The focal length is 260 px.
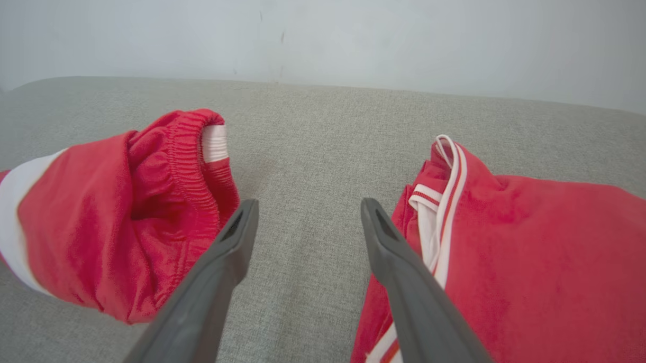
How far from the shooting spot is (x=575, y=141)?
0.229 meters

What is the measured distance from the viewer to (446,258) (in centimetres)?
13.6

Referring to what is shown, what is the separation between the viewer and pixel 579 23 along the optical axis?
12.93 inches

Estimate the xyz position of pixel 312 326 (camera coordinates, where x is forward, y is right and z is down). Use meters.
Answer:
(0.140, -0.006, 0.078)

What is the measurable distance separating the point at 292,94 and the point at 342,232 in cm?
20.1

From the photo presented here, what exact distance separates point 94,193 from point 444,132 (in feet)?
0.843

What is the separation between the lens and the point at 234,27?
1.473 ft

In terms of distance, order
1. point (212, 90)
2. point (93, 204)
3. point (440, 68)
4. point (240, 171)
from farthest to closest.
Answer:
1. point (440, 68)
2. point (212, 90)
3. point (240, 171)
4. point (93, 204)

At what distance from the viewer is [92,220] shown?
122 mm

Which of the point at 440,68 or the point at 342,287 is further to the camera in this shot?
the point at 440,68

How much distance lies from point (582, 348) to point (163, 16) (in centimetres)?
65.8

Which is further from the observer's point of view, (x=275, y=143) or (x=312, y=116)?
(x=312, y=116)

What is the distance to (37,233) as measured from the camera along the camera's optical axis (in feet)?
0.399

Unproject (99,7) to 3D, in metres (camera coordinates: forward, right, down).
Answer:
(0.474, -0.442, -0.346)

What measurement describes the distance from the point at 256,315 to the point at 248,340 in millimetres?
13

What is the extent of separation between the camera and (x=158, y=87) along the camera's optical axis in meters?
0.341

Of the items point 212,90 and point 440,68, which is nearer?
point 212,90

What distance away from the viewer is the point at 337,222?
17.8 cm

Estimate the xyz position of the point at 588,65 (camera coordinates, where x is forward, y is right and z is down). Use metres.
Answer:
(0.361, 0.383, -0.167)

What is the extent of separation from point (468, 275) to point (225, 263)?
0.117 metres

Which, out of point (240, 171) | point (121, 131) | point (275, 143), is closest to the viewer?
point (240, 171)

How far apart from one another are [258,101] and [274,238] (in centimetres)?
18.4

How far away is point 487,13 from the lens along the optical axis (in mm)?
350
